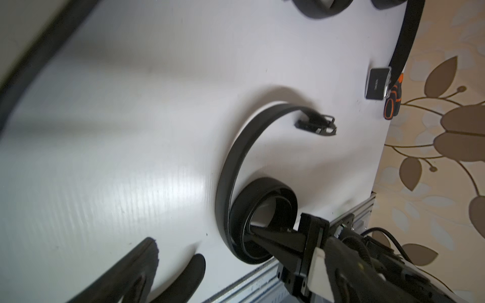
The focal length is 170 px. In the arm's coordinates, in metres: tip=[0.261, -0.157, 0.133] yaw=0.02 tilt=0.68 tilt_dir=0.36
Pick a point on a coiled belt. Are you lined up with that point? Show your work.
Coiled belt: pixel (225, 170)
Going straight down, the gripper lands at: (177, 177)
Offset right in the image ≈ 0.058 m
Offset up in the image ≈ -0.004 m
Image right, in the arm's axes = (cos(yaw), sin(yaw)) = (cos(0.02), sin(0.02)) = (1.000, 0.020)
Image up, in the arm's axes = (-sin(yaw), cos(yaw)) = (-0.020, 1.000)
Move = offset right * image right + offset up * image up = 0.058 * (1.000, 0.020) + (-0.004) * (-0.020, 1.000) = (0.058, -0.003) m
Target = tip + move = (0.261, -0.157) + (0.058, -0.003) = (0.319, -0.160) m
Length of the move = sqrt(0.058^2 + (-0.003)^2) = 0.058 m
Lined up (within 0.02 m)? 0.058 >= 0.02, so no
